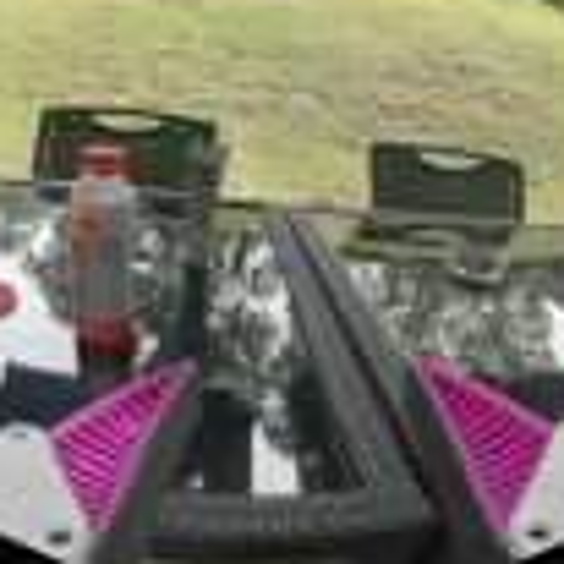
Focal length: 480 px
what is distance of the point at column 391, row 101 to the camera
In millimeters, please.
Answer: About 3514 millimeters.
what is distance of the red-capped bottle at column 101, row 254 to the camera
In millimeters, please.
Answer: About 393 millimeters.
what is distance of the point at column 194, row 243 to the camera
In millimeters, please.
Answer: About 621 millimeters.
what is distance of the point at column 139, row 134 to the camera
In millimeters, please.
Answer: About 1118 millimeters.
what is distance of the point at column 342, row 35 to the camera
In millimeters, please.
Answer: About 3728 millimeters.
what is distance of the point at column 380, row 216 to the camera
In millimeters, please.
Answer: About 992 millimeters.
